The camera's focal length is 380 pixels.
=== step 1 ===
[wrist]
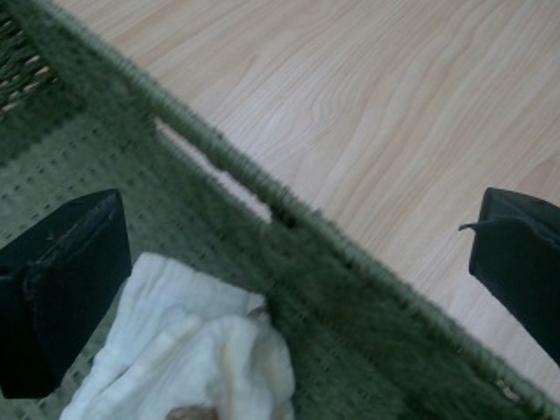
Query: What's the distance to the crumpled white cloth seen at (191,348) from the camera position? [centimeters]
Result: Close to 16.6 cm.
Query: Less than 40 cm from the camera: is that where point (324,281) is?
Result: yes
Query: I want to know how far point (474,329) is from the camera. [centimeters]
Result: Around 23.3 cm.
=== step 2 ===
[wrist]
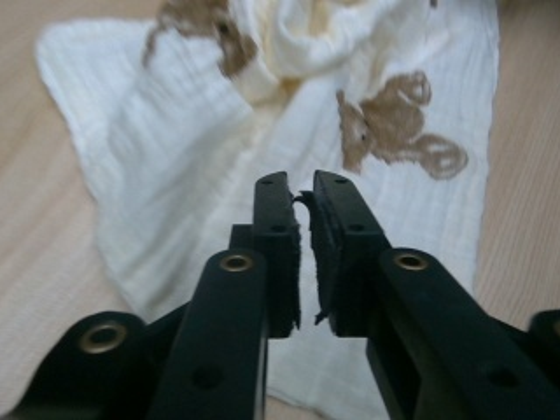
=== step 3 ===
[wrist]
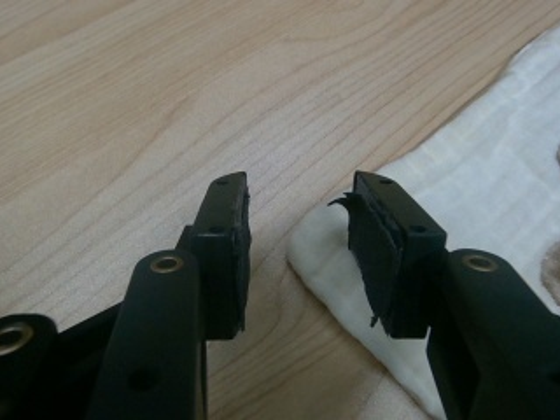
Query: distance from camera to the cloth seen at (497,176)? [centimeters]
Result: It's 12.8 cm away.
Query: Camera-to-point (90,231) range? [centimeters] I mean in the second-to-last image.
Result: I'd say 15.4 cm.
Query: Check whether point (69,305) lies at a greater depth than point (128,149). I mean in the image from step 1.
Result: no
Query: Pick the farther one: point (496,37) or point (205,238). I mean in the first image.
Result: Point (496,37) is further away.
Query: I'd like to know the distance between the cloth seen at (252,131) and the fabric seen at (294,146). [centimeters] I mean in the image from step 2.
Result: Roughly 2.2 cm in a straight line.
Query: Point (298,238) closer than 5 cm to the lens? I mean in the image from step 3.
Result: no
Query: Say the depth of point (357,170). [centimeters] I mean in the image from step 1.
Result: Somewhere near 27.7 cm.
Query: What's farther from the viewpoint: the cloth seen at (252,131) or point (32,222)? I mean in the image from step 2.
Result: The cloth seen at (252,131) is the more distant one.
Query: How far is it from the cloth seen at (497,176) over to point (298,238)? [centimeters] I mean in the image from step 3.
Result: Roughly 7.1 cm in a straight line.
